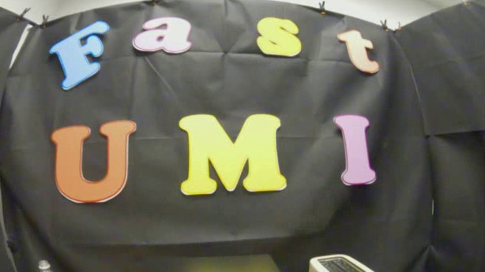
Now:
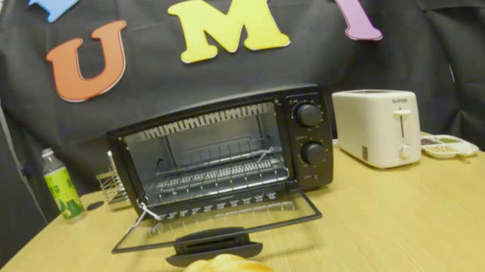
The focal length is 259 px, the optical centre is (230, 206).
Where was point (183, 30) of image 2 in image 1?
[189, 152]
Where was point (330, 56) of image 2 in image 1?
[321, 203]
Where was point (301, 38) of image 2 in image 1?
[297, 182]
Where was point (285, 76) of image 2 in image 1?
[275, 222]
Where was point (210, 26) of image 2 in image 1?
[215, 154]
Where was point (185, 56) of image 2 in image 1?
[185, 186]
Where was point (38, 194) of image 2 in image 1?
[20, 269]
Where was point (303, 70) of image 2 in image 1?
[293, 218]
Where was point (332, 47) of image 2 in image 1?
[325, 194]
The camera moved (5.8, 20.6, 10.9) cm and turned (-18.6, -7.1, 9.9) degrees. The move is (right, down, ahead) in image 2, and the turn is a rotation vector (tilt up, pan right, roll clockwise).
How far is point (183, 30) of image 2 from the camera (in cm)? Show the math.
In image 1: (189, 152)
Lens distortion: too large to triangulate
Depth by eye ≈ 62.7 cm
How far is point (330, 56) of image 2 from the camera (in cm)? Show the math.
In image 1: (321, 203)
Lens distortion: too large to triangulate
Depth by eye ≈ 64.5 cm
